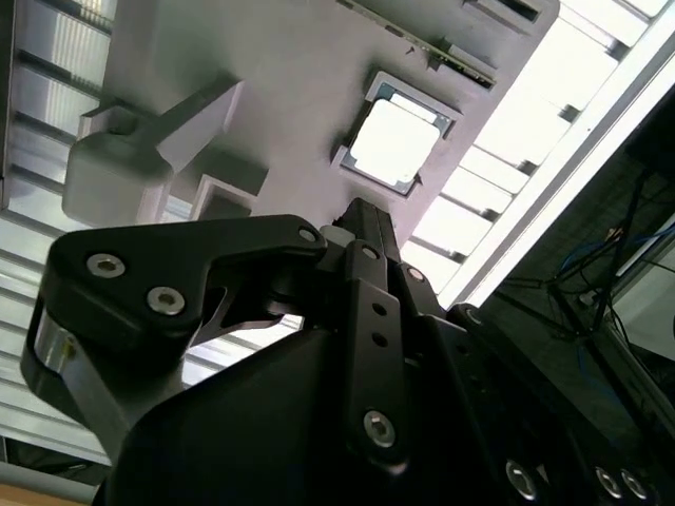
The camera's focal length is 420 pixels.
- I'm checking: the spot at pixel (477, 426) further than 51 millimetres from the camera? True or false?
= true
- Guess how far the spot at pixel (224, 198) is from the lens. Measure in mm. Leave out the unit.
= 265
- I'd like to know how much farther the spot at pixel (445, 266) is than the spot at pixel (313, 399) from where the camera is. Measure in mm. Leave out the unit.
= 245
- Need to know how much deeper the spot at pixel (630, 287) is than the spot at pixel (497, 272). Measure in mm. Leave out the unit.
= 834
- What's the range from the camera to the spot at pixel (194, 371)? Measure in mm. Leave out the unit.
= 386
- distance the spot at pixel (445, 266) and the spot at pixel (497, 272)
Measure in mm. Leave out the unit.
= 40
